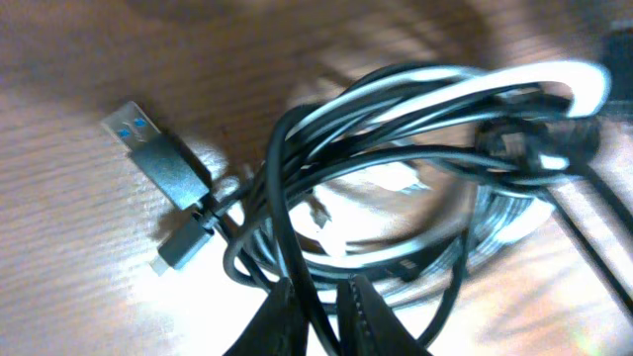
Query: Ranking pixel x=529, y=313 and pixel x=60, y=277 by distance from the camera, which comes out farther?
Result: pixel x=529, y=313
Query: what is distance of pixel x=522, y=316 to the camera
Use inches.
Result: 8.4
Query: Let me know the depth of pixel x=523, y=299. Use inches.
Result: 8.0
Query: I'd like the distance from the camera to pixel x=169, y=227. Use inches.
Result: 4.7
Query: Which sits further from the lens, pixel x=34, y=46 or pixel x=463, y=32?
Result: pixel x=463, y=32
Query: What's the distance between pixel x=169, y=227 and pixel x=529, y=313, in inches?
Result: 9.1
